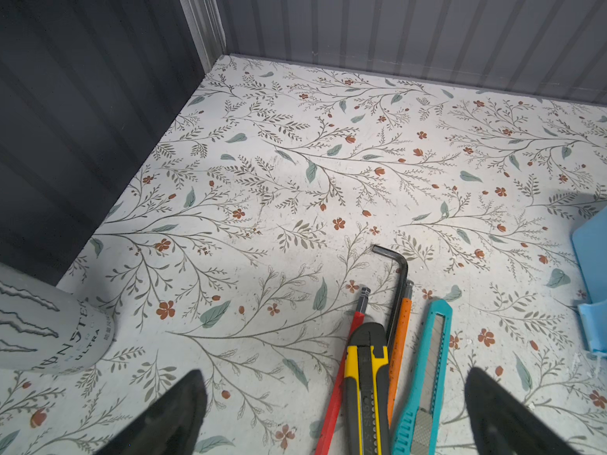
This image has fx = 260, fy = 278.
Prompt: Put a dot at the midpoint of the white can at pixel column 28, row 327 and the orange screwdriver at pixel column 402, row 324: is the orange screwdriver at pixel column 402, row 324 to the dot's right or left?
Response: right

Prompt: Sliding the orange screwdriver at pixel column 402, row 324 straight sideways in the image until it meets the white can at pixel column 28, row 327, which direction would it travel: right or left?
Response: left

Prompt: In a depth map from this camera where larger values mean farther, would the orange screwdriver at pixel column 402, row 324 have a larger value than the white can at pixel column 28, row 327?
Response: yes

